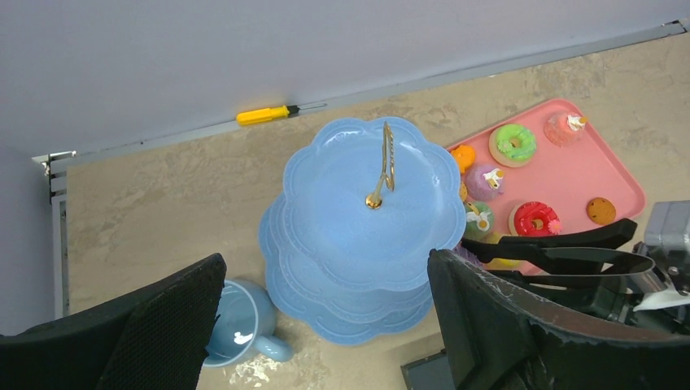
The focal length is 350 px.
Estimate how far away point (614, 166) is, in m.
0.55
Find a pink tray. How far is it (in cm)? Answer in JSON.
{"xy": [571, 174], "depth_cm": 54.4}
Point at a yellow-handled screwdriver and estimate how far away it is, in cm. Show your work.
Pixel: (267, 114)
Opposite edges: (237, 120), (326, 103)
Size in the image = sqrt((326 - 237)**2 + (120 - 103)**2) = 91 px
Physical size ~ 14.7 cm
Depth = focal length * physical size / size in the image = 350 * 14.7 / 91 = 56.5 cm
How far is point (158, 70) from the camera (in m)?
0.45
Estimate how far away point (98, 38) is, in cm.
38.4
